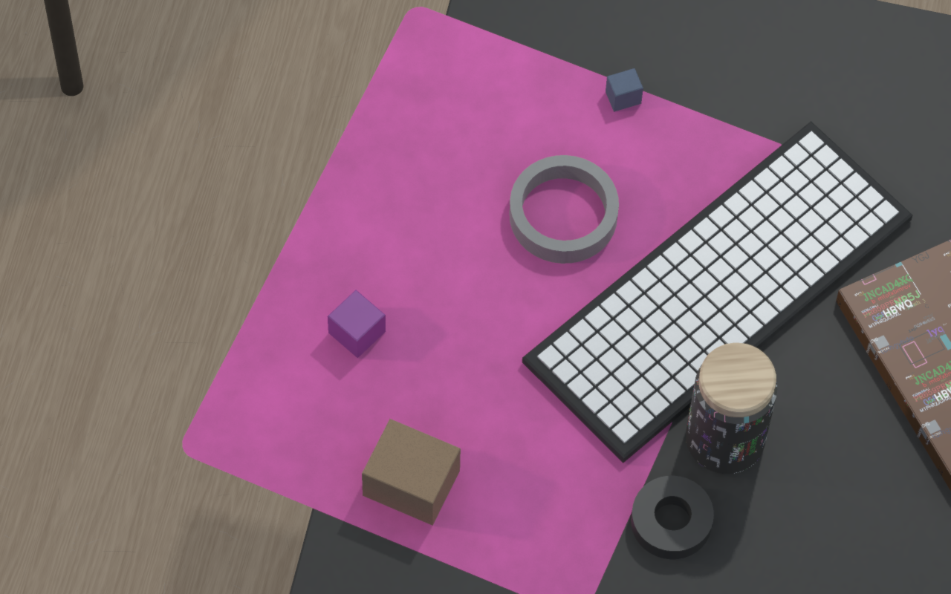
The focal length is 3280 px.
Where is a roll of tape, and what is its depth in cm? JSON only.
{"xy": [680, 497], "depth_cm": 281.8}
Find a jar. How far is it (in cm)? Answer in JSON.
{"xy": [731, 408], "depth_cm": 273.3}
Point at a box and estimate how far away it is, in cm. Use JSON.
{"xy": [411, 471], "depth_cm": 279.1}
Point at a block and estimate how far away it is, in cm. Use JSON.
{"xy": [624, 90], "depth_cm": 298.4}
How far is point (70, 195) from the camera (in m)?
3.975
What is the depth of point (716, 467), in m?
2.834
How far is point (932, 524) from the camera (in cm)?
283.2
